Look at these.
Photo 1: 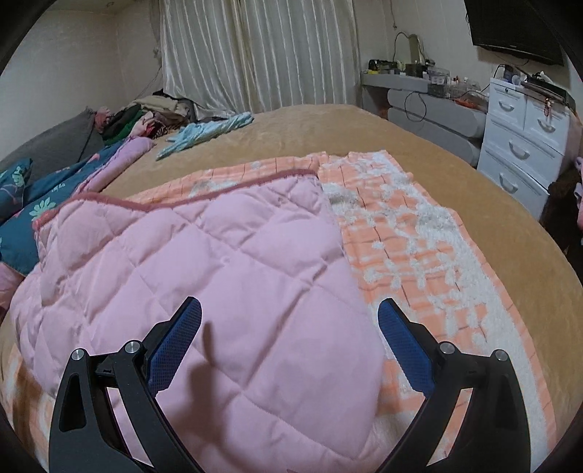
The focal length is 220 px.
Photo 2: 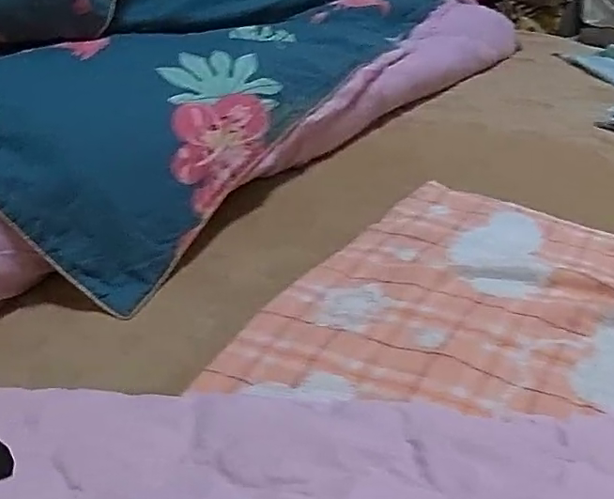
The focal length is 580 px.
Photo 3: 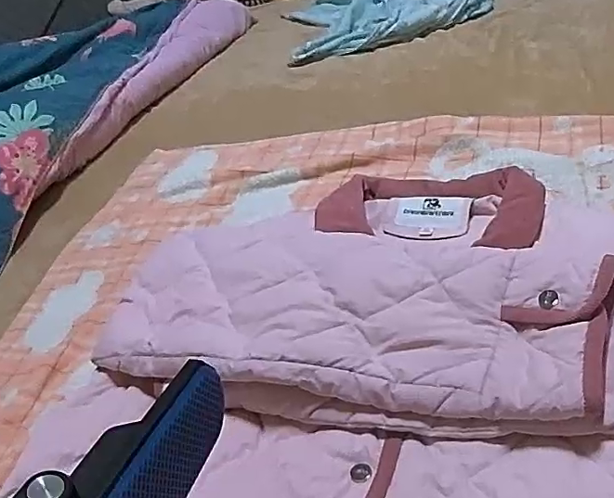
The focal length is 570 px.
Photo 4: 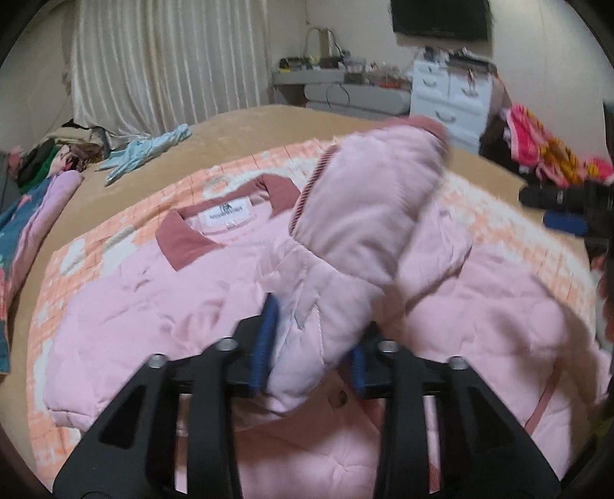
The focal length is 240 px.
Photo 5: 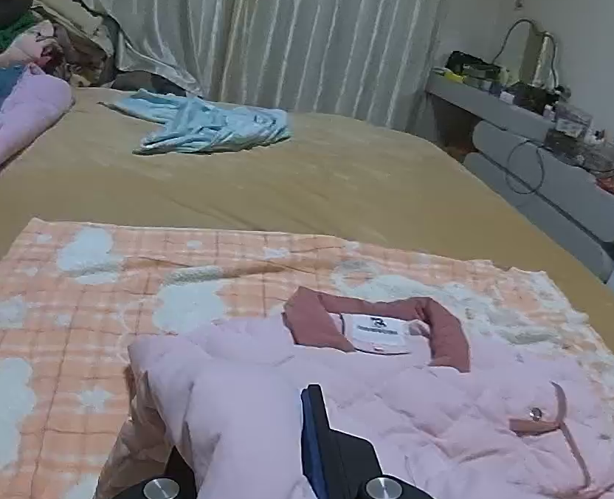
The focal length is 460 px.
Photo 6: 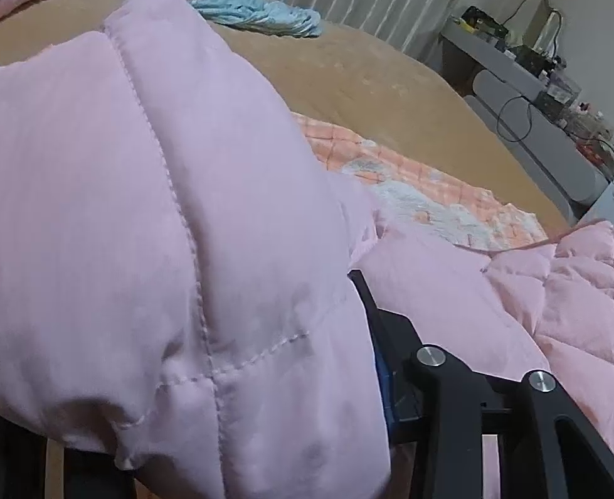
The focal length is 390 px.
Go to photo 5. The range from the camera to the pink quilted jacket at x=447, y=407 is 38.6 cm.
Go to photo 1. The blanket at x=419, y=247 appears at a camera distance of 26.0 cm.
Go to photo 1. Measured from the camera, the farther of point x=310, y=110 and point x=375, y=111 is point x=375, y=111.
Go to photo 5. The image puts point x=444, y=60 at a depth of 284.7 cm.
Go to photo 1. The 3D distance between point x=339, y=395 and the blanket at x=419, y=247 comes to 23.2 cm.
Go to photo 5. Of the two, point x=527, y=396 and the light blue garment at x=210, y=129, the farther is the light blue garment at x=210, y=129.
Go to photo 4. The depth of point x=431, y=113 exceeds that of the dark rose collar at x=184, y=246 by 86.9 cm.
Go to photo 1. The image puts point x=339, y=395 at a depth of 9.3 cm.
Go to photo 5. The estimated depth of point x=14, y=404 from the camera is 35.4 cm.
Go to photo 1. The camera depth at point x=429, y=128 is 120.9 cm.
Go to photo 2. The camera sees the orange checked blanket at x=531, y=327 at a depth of 42.9 cm.
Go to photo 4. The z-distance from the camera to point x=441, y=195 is 39.0 cm.
